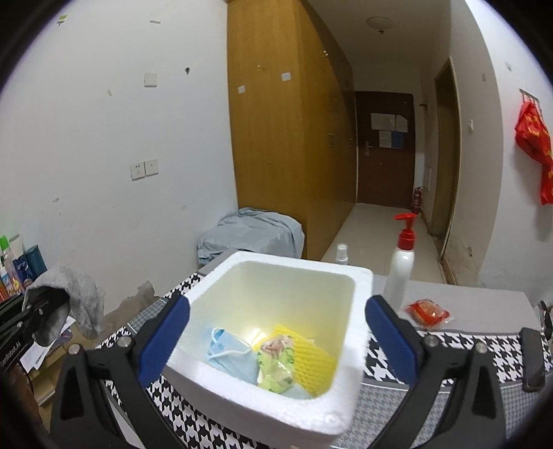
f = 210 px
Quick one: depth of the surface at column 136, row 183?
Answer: 3.0 ft.
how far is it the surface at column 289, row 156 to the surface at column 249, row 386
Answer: 4.6 ft.
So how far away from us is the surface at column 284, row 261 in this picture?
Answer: 0.8 ft.
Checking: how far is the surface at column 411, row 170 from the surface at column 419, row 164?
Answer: 0.6 ft.
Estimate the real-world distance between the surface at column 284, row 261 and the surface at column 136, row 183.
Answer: 3.4 ft.
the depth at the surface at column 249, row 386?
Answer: 0.3 ft.
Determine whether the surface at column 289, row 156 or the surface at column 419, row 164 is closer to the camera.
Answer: The surface at column 289, row 156.
